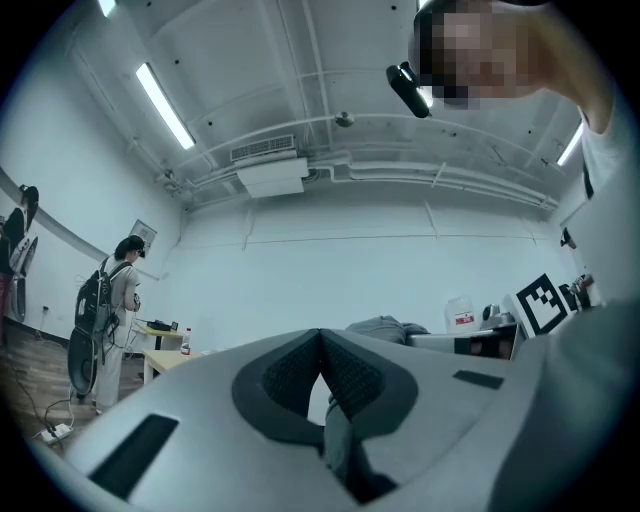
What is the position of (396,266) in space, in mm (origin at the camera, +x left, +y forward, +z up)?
(-903, 1645, -130)

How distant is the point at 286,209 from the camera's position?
230.7 centimetres

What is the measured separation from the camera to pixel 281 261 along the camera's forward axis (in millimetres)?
1892

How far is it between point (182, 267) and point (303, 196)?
2.482 m

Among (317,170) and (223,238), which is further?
(223,238)

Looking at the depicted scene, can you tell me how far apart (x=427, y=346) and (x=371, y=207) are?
2.204 meters

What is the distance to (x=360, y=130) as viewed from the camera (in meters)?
1.912

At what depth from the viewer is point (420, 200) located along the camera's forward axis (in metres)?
2.014

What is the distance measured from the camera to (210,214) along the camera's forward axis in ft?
8.522

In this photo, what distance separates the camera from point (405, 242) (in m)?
1.755

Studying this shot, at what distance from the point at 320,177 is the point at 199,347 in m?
3.054

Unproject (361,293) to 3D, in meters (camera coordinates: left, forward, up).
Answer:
(-0.461, 1.578, -0.415)

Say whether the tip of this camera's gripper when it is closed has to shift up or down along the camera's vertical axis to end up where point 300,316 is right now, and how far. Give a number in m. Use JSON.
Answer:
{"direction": "down", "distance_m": 0.611}

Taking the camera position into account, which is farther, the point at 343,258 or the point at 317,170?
the point at 317,170

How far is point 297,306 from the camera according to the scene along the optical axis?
5.296 ft

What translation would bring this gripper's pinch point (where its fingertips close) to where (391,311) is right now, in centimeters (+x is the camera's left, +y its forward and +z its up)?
(-75.2, 133.3, -53.8)

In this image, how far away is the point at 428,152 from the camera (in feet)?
5.160

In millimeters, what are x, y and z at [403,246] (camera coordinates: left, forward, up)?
(-1054, 1739, 111)

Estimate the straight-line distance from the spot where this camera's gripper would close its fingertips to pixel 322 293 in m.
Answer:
1.575

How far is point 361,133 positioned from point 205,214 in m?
3.269

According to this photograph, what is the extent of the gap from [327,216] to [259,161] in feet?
3.944

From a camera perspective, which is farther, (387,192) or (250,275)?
(387,192)

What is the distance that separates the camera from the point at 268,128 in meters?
1.391

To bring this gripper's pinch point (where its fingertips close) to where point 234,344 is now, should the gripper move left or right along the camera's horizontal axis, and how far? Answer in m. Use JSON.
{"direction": "left", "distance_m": 1.005}

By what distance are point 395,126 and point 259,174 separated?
2195mm
